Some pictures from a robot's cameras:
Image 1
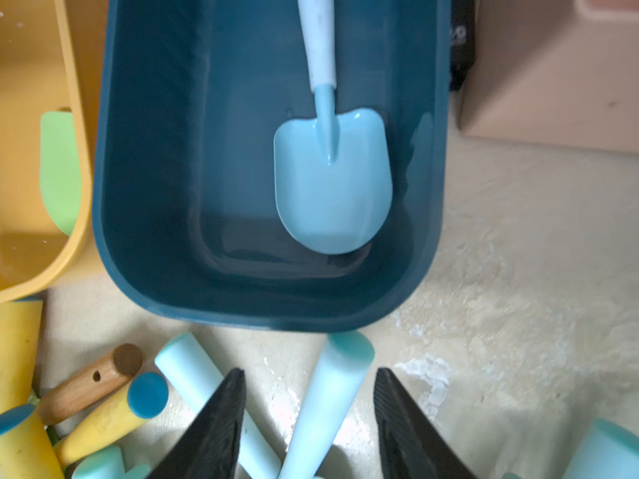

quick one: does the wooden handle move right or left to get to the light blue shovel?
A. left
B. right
B
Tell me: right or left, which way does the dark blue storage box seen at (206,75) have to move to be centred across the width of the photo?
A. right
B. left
A
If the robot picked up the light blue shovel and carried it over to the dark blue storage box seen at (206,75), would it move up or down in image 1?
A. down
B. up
B
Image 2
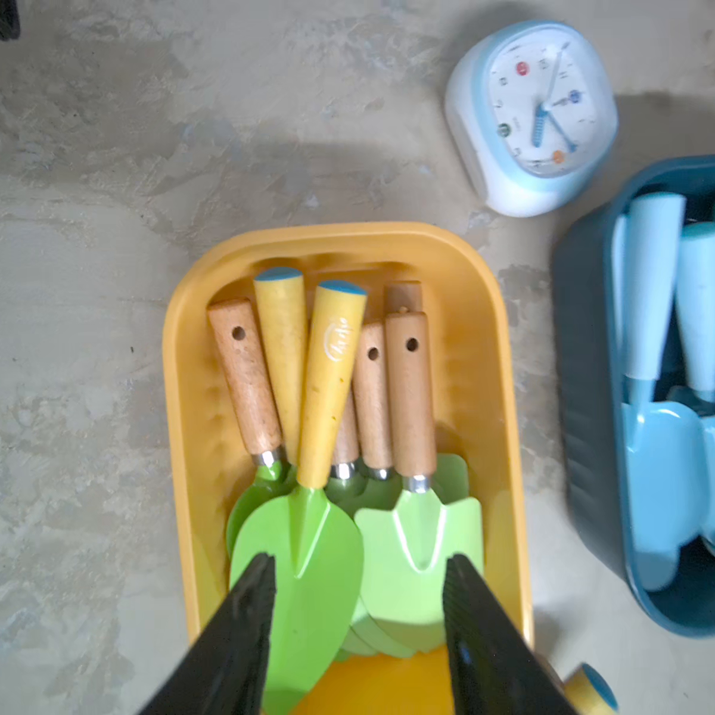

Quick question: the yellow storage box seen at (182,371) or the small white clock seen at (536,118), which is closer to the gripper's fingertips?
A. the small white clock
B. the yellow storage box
B
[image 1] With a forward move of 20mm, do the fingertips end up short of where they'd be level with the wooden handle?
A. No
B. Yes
B
